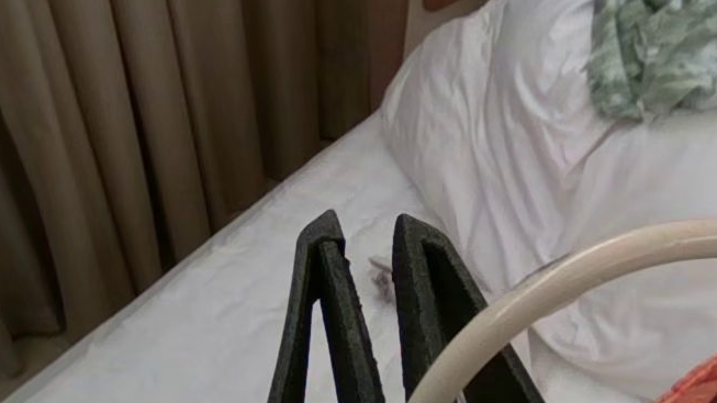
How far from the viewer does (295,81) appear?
2019 millimetres

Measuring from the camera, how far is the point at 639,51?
3.072 feet

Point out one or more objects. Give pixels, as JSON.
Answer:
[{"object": "hanger", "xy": [672, 247]}]

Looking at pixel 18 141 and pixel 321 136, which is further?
pixel 321 136

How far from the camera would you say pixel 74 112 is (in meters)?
1.547

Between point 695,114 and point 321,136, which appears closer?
point 695,114

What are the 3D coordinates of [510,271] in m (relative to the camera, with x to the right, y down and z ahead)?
(0.219, 0.103, 1.032)

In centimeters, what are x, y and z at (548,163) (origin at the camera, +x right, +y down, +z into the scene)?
(26.2, -5.1, 99.8)

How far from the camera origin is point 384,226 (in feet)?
3.995

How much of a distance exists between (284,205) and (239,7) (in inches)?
29.64

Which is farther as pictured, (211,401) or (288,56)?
(288,56)

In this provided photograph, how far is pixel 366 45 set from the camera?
2103 mm

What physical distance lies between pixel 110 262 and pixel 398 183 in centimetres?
81.0

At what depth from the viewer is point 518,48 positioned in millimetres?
1052

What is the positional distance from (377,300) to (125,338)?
0.382 metres

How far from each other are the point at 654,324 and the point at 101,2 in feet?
4.086

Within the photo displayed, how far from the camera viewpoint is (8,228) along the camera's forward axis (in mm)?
1590

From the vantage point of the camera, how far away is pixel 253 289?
1.104 meters
